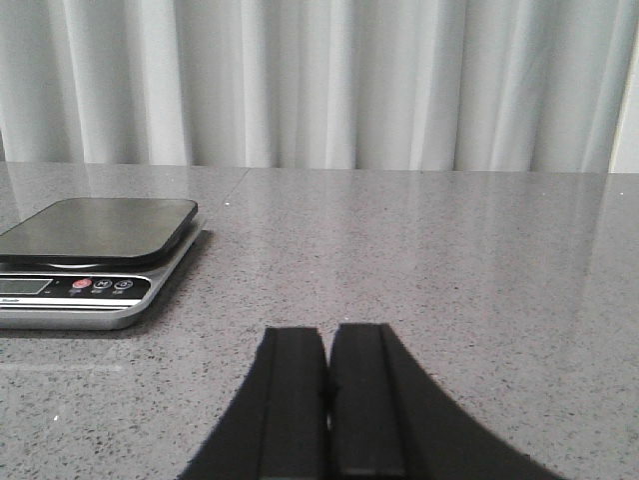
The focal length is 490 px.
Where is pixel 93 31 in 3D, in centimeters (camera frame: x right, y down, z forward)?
(-33.4, -29.5, 74.4)

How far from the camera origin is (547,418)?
10.08 inches

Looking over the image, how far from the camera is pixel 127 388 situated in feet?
0.901

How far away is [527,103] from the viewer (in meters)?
0.752

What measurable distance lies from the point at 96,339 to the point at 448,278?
27.1 cm

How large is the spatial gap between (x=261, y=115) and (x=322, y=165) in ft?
0.412

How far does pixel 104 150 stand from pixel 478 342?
69.1 centimetres

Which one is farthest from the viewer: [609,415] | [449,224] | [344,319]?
[449,224]

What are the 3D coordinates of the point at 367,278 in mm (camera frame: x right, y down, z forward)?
(43, 42, 410)

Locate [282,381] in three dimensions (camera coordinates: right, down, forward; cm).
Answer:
(-0.6, 2.7, 8.8)

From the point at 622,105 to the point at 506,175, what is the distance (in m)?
0.198

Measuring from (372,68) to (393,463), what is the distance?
29.15 inches

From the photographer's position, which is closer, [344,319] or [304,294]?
[344,319]

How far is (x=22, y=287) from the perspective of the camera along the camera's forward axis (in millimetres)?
340

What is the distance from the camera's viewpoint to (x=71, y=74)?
0.775 m

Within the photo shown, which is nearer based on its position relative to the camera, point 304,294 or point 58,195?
point 304,294

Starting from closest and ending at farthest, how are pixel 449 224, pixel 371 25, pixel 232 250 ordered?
pixel 232 250, pixel 449 224, pixel 371 25

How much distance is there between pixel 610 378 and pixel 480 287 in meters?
0.122

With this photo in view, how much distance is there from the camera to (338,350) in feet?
0.330

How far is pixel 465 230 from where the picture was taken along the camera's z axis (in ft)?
1.720

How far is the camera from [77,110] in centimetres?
79.6

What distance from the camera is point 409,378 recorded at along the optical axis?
8.8cm

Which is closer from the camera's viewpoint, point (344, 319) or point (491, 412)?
point (491, 412)
